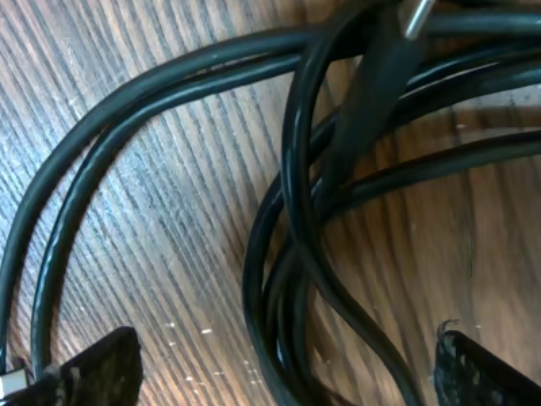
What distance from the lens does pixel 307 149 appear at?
3.60 inches

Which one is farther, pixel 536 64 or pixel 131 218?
pixel 131 218

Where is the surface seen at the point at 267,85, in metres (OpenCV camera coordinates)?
(-0.001, -0.027, 0.100)

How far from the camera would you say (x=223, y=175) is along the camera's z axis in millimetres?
110

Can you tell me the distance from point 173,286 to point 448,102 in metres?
0.086

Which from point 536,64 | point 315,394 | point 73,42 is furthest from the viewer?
point 315,394

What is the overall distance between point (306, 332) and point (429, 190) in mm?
52

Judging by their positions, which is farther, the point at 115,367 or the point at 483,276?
the point at 483,276

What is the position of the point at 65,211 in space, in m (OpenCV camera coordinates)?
(-0.054, 0.002, 0.118)

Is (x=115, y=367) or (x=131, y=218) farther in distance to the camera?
(x=131, y=218)

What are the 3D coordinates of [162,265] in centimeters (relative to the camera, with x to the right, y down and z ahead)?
(-3.0, 1.7, 12.3)

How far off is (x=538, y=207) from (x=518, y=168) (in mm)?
12

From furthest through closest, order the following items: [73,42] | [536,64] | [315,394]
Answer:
[315,394]
[73,42]
[536,64]

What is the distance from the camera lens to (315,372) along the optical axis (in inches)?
5.10

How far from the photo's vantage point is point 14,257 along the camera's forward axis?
0.126 metres

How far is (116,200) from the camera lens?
118 mm

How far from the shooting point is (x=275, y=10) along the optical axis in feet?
0.308

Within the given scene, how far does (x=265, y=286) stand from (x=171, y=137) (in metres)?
0.045

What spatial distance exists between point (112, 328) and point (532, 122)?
0.126 meters

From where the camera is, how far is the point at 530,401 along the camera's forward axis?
6.2cm

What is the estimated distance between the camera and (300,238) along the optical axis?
0.320 ft

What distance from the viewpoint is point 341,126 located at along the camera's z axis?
88mm
